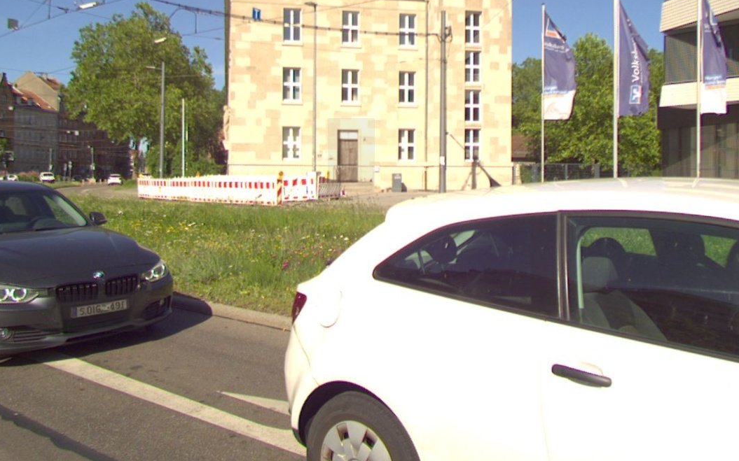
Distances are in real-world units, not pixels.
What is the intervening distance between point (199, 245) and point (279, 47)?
106ft

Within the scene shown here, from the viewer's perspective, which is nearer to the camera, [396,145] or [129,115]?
[396,145]

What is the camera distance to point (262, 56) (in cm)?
4092

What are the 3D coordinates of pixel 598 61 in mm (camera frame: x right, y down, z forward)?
(21716, -15617, 66119)

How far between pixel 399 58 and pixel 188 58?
31.9m

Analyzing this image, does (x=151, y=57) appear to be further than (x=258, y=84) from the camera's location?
Yes

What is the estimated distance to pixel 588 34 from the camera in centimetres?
6900

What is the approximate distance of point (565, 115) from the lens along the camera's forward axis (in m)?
24.3

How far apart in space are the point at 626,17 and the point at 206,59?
52256 mm

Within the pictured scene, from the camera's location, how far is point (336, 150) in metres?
42.6

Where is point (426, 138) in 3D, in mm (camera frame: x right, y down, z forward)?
(3509, -5561, 43302)

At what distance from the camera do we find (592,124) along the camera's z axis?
6505 cm

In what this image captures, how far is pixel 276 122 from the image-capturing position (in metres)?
41.4

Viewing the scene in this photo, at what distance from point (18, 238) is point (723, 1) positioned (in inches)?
1291

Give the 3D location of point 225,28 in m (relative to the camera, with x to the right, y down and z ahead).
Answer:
(-10.65, -14.56, 50.29)

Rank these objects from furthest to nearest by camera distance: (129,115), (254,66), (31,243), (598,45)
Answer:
(598,45) > (129,115) > (254,66) > (31,243)

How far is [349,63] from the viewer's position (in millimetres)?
42023

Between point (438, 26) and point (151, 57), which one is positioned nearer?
point (438, 26)

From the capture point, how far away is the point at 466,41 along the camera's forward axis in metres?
49.1

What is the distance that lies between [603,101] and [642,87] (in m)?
43.1

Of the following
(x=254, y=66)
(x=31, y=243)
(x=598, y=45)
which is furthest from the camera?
(x=598, y=45)

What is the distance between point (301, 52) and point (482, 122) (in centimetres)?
1180

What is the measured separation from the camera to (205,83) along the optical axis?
6724 centimetres
